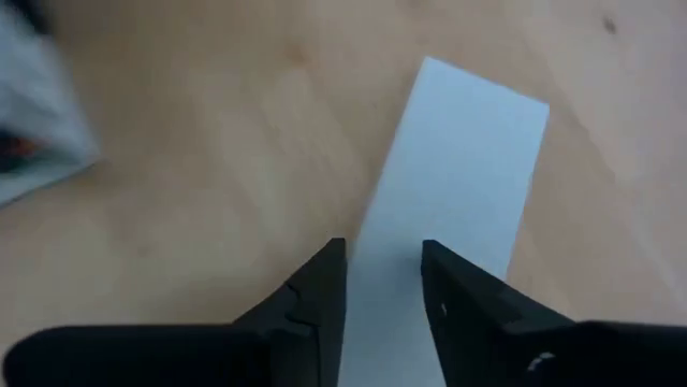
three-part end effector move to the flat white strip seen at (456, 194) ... 28 millimeters right, 12 millimeters up and 23 millimeters forward.
